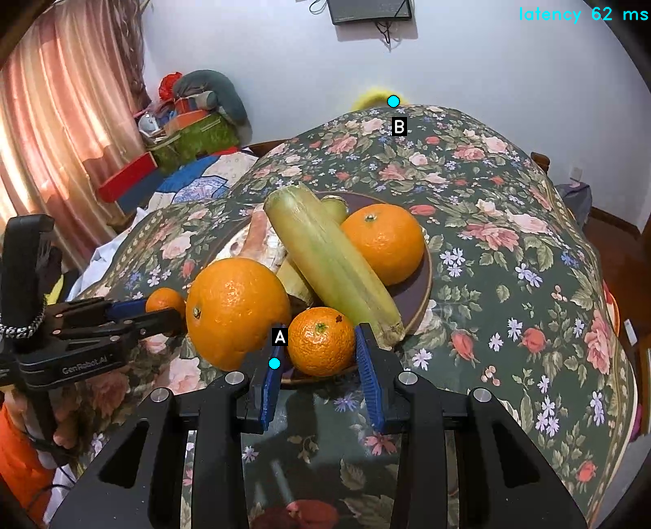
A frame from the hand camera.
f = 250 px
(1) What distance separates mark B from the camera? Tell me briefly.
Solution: Close to 107.3 cm.
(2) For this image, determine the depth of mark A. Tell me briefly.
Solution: 9.0 cm or so.
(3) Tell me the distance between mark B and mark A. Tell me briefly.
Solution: Just about 141.4 cm.
